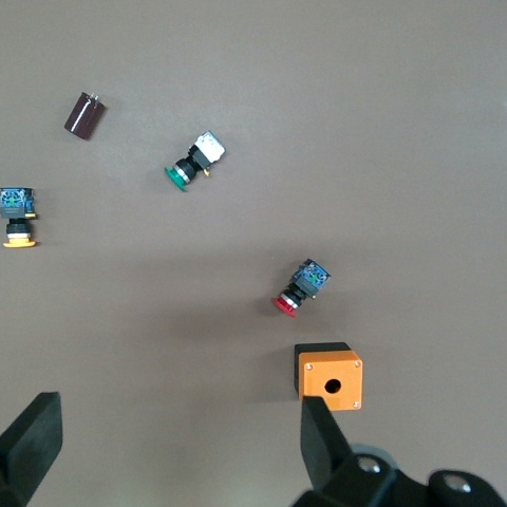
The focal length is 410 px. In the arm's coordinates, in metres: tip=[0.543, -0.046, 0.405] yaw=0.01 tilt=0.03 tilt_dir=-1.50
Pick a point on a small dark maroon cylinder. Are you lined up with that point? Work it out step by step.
Small dark maroon cylinder: at (88, 110)
Going straight down, the gripper lands at: (200, 254)
Gap right in the image ≈ -0.136 m
Gap up in the image ≈ 0.188 m
Image right, in the arm's axes = (cos(yaw), sin(yaw)) = (cos(0.01), sin(0.01)) = (1.000, 0.010)
Image up, in the arm's axes = (-sin(yaw), cos(yaw)) = (-0.010, 1.000)
Move = gap right * image right + gap up * image up = -0.136 * (1.000, 0.010) + 0.188 * (-0.010, 1.000) = (-0.138, 0.187) m
Target = tip + move = (0.543, -0.046) + (-0.138, 0.187) = (0.405, 0.141) m
Length of the move = sqrt((-0.138)^2 + 0.187^2) = 0.232 m
Lined up (within 0.02 m)? 0.232 >= 0.02, so no
